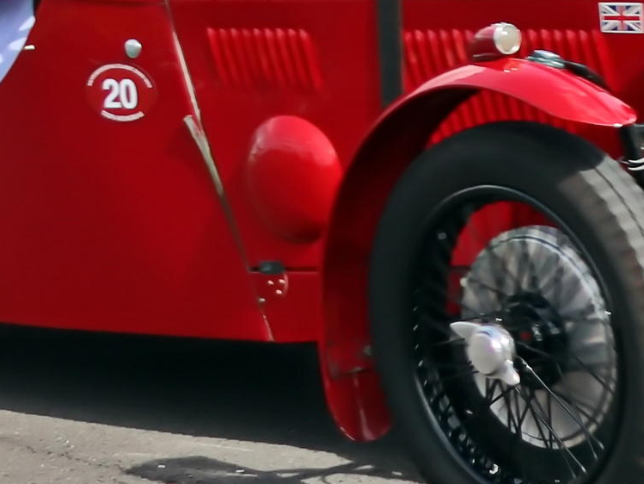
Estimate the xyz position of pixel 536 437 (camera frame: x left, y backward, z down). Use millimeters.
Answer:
(-369, -3906, 334)

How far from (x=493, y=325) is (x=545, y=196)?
0.29 meters

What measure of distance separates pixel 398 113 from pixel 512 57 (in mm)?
222

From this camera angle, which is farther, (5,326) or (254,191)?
(5,326)

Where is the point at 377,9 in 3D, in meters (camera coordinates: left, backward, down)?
(-0.10, -4.20, -0.43)

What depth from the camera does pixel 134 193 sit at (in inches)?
182

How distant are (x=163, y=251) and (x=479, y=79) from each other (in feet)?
3.37

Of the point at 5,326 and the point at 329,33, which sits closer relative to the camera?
the point at 329,33

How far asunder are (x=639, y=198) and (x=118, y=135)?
1.34 m

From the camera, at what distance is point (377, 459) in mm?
4514

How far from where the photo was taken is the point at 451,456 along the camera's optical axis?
3990 mm

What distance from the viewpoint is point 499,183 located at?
3.78 meters

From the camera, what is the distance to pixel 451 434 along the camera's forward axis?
4.01m

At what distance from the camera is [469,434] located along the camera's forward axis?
402cm

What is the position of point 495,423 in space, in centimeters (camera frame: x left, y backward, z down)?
(-30, -398, 32)

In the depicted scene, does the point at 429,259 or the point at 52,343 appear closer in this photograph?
the point at 429,259

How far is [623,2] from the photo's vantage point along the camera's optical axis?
154 inches

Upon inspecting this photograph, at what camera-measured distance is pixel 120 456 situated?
182 inches

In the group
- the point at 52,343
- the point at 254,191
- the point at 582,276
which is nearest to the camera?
the point at 582,276

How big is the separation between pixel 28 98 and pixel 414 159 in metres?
1.08

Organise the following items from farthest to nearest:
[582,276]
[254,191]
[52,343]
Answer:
[52,343], [254,191], [582,276]

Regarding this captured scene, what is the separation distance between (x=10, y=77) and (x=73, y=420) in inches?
29.3

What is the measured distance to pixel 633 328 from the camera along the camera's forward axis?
3.61 metres
